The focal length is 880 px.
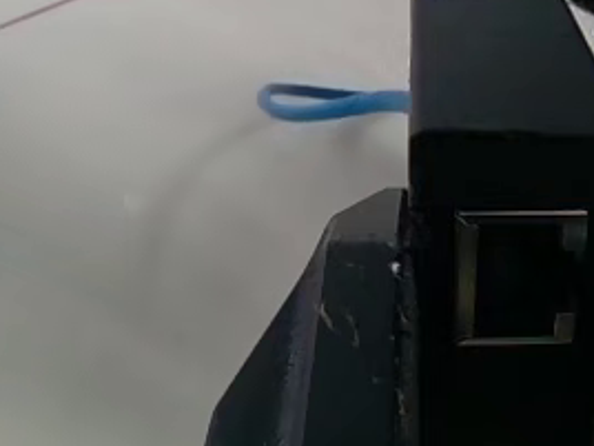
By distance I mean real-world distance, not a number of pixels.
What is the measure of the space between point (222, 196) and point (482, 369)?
0.772 feet

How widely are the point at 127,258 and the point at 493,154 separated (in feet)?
0.72

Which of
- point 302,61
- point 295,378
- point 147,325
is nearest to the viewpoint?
point 295,378

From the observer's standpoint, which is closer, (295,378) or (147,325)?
(295,378)

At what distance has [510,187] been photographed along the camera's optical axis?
75mm

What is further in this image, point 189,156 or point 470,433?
point 189,156

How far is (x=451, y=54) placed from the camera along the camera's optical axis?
0.09m

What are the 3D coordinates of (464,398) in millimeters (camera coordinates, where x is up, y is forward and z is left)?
(-16, 83, -16)

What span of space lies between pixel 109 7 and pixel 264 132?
96mm

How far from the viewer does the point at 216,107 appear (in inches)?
13.66

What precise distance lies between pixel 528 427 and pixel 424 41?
4.2 cm

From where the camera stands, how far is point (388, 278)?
76 mm

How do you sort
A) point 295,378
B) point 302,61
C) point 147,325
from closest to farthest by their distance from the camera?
point 295,378 < point 147,325 < point 302,61

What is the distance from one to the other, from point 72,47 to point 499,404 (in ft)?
0.99

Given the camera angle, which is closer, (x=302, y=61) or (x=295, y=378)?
(x=295, y=378)

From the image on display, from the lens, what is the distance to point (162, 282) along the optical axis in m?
0.28

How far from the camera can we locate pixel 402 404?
6.4cm

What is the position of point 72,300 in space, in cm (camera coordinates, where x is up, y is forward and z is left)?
(-2.2, 26.6, 6.4)

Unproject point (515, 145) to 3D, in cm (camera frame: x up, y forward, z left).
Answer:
(0.7, 7.4, -1.9)

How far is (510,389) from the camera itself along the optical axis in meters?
0.08

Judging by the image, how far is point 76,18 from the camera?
369mm

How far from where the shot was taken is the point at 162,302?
0.893 feet
